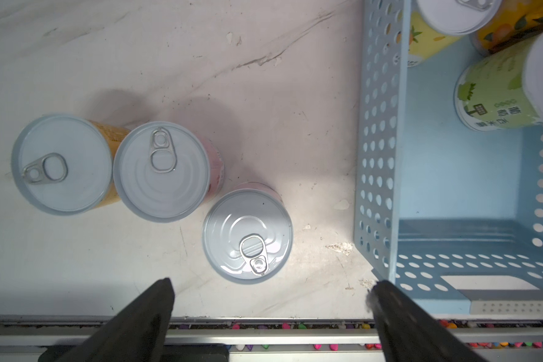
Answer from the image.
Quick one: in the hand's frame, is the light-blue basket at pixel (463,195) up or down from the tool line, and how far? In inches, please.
1.6 inches down

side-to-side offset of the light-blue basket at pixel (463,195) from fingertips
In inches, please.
8.6 inches to the right

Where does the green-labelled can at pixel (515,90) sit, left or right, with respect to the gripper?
Right

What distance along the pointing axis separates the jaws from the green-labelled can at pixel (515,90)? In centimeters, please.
Approx. 13.1 centimeters

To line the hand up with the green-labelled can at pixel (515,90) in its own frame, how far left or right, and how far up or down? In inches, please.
8.3 inches to the right / 2.7 inches up

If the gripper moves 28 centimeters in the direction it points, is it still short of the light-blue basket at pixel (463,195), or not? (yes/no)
No

